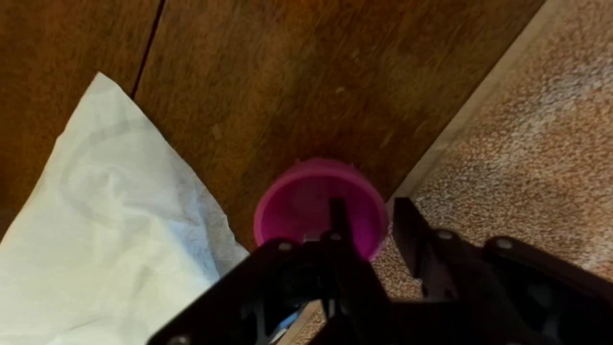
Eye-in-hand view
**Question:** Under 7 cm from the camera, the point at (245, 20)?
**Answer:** No.

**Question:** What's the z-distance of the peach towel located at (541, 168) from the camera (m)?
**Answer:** The depth is 0.173 m.

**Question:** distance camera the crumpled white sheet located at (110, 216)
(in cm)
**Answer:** Close to 17.7 cm.

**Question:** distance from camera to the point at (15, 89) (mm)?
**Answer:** Its depth is about 164 mm.

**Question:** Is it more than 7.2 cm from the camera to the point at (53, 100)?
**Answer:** Yes.

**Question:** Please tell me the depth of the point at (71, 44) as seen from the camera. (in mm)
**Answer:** I'd say 155 mm.

